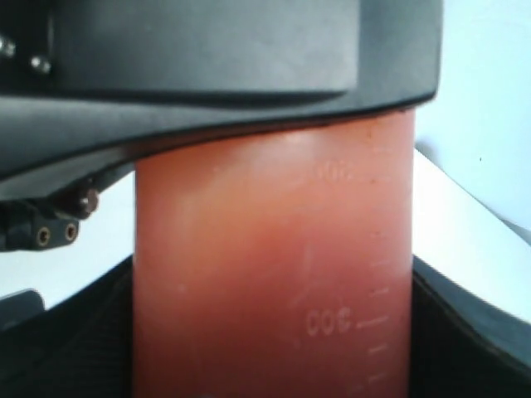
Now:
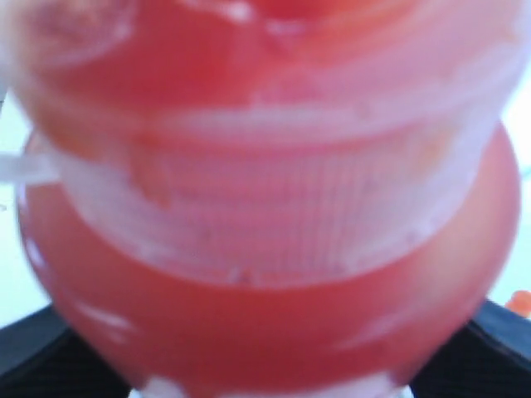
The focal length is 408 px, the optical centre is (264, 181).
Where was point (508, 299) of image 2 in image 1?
out of view
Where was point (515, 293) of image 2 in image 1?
out of view
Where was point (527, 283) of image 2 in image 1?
out of view
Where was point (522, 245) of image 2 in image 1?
out of view
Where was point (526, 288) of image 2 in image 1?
out of view
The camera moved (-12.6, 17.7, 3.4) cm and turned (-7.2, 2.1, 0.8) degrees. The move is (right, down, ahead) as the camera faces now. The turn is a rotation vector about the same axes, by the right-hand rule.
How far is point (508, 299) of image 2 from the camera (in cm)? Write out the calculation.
In image 1: out of view, so can't triangulate
Estimated depth ~ 23.2 cm
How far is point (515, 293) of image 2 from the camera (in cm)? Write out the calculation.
In image 1: out of view, so can't triangulate
Estimated depth ~ 23.4 cm
